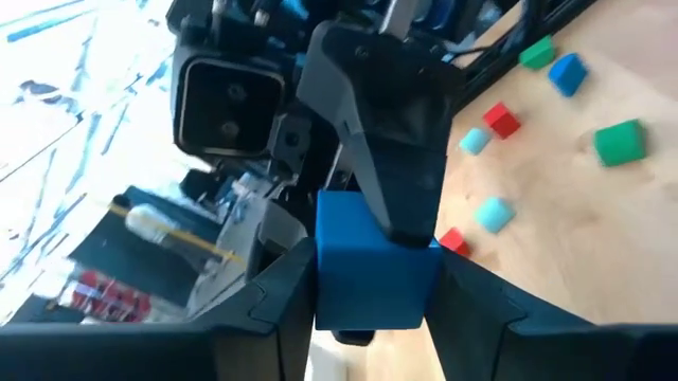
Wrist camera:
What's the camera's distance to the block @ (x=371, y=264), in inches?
About 3.4 inches.
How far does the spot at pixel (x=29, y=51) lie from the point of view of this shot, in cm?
341.1 centimetres.
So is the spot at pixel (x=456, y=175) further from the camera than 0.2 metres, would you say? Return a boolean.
true
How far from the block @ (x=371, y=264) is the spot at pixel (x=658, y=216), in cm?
Just about 27.9 centimetres.
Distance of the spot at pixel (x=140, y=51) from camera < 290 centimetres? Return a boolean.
false
